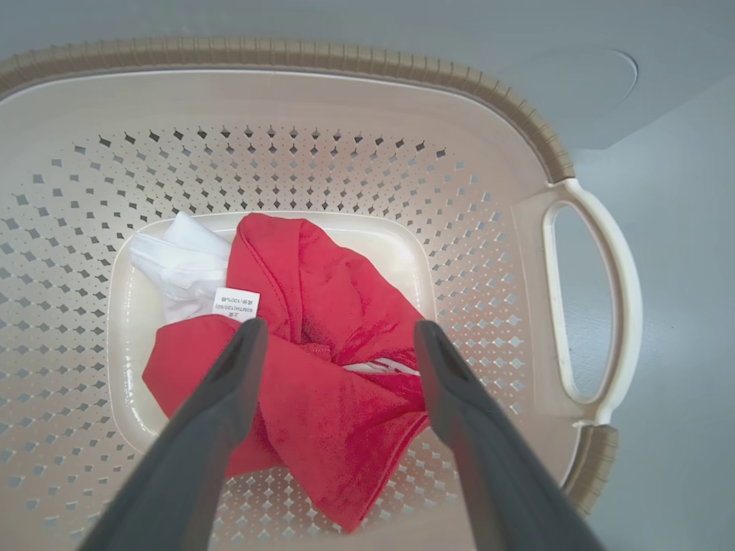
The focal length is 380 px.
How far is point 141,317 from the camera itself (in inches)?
9.86

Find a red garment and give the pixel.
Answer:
(325, 345)

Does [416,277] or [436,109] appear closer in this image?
[436,109]

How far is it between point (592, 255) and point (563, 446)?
270 millimetres

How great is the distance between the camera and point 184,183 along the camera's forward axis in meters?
0.231

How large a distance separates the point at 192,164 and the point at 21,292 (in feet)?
0.365

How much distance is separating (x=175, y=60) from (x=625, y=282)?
20.4cm

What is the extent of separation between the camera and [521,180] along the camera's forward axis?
19.5cm

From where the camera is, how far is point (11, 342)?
167 millimetres

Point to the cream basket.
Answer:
(241, 58)

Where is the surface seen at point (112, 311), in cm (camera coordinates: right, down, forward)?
(-17.4, 2.5, 24.5)

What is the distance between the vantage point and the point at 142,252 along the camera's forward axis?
0.244m

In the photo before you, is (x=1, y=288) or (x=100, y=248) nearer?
(x=1, y=288)

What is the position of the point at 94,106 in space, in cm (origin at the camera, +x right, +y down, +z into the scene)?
(-12.4, -7.7, 16.3)

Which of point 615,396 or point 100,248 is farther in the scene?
point 100,248

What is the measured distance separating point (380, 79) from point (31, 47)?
169mm

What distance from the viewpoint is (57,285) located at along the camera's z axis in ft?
0.661

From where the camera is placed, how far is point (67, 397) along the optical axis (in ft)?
0.663

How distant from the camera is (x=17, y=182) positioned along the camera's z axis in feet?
0.542
